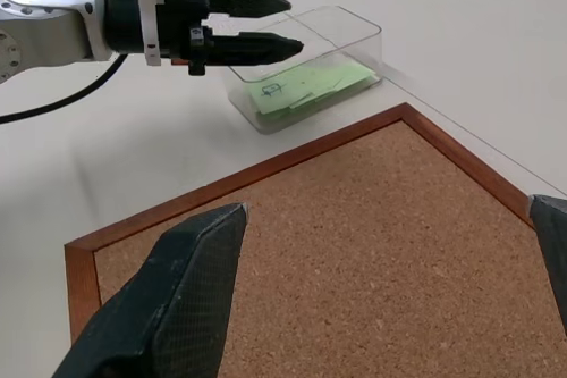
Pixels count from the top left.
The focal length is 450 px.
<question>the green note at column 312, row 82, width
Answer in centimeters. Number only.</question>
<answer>3</answer>
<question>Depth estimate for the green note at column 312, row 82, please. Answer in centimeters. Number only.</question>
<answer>41</answer>
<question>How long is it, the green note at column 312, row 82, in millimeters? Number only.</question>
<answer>107</answer>
